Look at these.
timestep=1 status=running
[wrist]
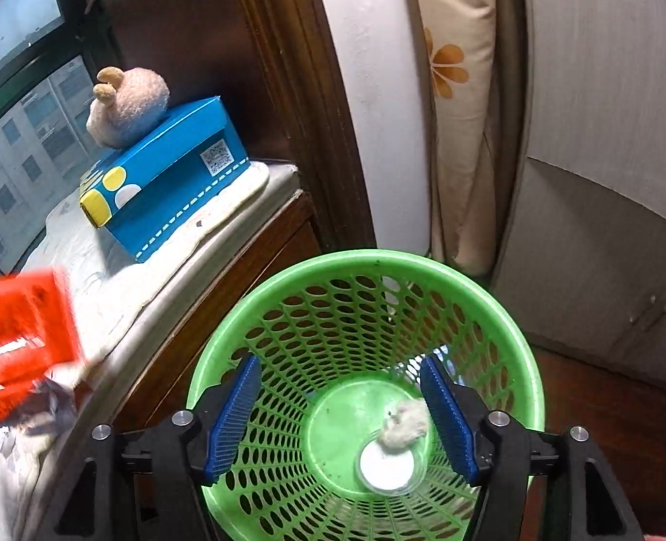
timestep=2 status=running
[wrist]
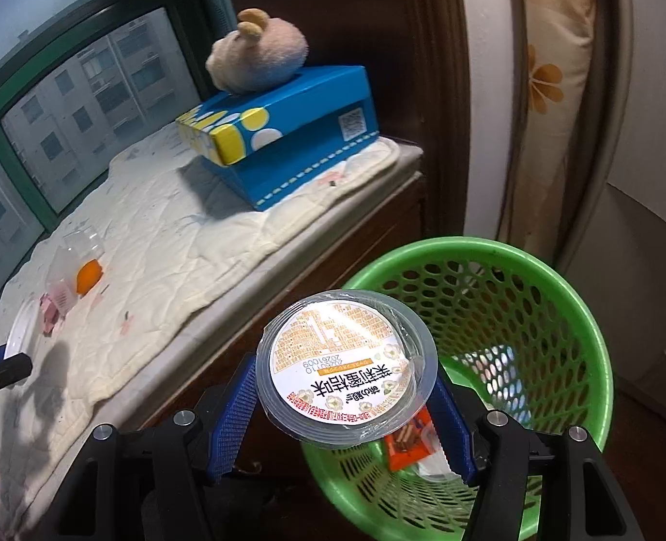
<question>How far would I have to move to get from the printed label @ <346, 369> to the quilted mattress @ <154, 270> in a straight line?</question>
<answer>~237 millimeters</answer>
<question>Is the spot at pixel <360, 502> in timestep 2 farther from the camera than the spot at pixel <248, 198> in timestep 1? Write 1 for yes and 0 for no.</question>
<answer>0</answer>
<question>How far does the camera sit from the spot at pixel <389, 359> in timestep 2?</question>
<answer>~111 millimeters</answer>
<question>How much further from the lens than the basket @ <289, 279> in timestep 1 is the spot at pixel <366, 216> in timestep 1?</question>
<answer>~144 millimeters</answer>
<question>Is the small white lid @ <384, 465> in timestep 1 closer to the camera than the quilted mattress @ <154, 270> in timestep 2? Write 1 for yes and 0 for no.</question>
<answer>0</answer>
